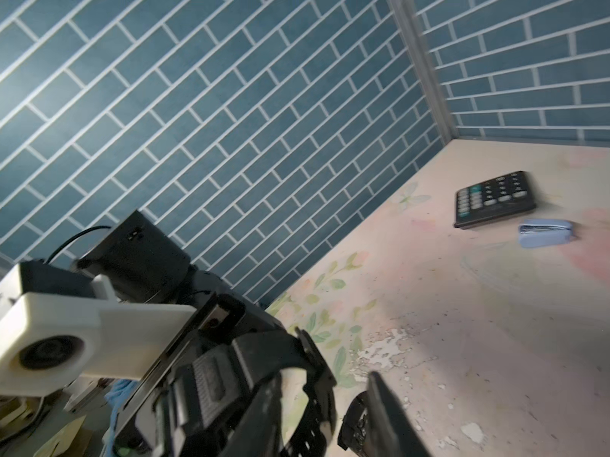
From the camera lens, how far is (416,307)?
1.409 feet

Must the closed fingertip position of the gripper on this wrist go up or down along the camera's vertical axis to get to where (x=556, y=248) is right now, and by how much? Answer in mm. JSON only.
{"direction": "up", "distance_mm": 26}

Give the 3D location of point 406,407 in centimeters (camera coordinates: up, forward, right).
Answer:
(-22.7, 33.5, 13.9)

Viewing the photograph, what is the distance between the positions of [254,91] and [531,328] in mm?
637

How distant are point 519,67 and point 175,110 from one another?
69.7cm

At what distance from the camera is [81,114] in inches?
20.79

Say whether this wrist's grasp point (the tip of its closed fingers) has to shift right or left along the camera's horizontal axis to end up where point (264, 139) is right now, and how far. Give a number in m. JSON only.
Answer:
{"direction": "left", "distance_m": 0.101}

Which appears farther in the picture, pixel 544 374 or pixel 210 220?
pixel 210 220

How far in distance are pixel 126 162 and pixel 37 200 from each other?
0.598 feet

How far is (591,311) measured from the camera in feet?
0.925

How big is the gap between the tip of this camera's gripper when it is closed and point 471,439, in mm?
308

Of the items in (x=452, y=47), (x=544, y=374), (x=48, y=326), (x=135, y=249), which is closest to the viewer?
(x=48, y=326)

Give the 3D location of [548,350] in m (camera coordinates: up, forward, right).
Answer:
(-0.134, 0.283, 0.286)

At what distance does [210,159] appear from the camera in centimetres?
61.6

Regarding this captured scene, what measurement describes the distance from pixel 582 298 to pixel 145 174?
2.542ft

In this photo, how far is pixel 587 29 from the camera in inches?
14.76

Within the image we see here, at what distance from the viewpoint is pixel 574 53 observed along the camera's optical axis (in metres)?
0.405

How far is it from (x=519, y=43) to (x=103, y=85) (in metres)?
0.784

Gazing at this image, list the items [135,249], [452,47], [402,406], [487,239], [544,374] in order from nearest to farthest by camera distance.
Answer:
1. [135,249]
2. [544,374]
3. [402,406]
4. [487,239]
5. [452,47]

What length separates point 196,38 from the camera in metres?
0.539

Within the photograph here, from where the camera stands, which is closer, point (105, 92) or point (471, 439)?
point (471, 439)

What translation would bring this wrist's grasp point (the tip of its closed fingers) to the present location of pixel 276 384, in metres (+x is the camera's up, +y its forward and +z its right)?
(0.004, -0.006, -0.015)

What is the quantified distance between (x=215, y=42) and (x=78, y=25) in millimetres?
229

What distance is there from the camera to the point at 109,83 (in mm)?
524

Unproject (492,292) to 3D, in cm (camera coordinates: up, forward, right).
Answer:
(-8.9, 36.6, 27.9)

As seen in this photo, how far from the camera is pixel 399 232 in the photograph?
0.591 metres

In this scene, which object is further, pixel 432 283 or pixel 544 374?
pixel 432 283
